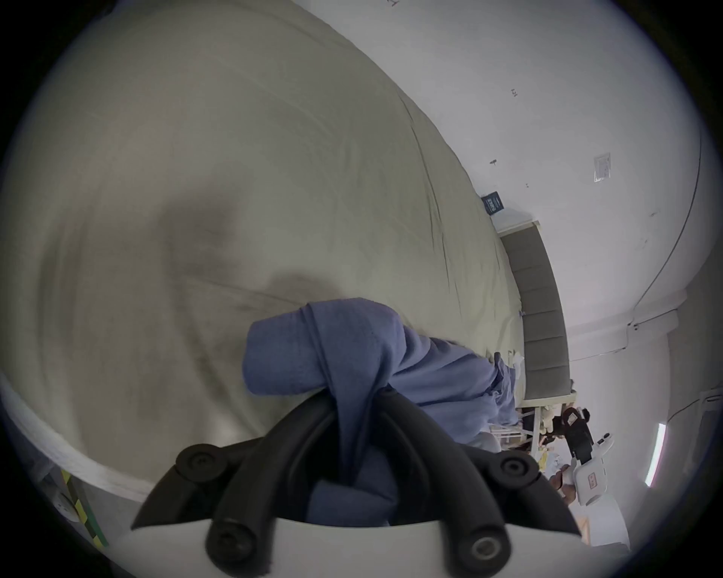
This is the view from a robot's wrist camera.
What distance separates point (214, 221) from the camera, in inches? ~3.8 inches
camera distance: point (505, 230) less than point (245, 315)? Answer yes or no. No
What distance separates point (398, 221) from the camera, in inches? ~9.2 inches
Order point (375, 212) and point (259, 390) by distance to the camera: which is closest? Point (259, 390)
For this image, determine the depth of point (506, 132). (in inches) ~28.5 inches
